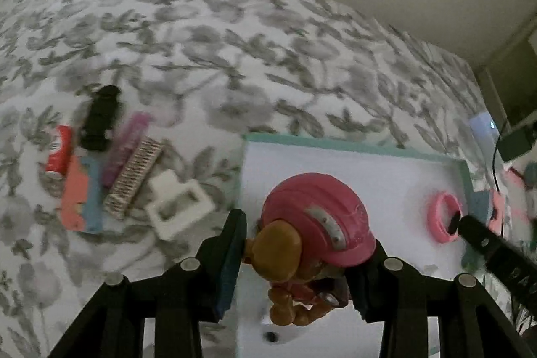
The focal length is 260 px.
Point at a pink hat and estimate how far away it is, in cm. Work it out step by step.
Location: (330, 218)
Endpoints: (302, 245), (350, 188)
Size in the image = √((350 − 302)² + (245 − 188)²) = 75 px
Physical size ≈ 2.7 cm
Distance from the camera = focal length × physical size / size in the image = 260 × 2.7 / 75 = 9.4 cm
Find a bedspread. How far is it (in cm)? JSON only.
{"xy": [222, 57], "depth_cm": 28.6}
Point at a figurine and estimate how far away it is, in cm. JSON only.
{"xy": [313, 234], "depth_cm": 8.8}
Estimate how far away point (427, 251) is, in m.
0.249
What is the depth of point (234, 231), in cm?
9.9
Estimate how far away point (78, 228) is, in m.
0.157
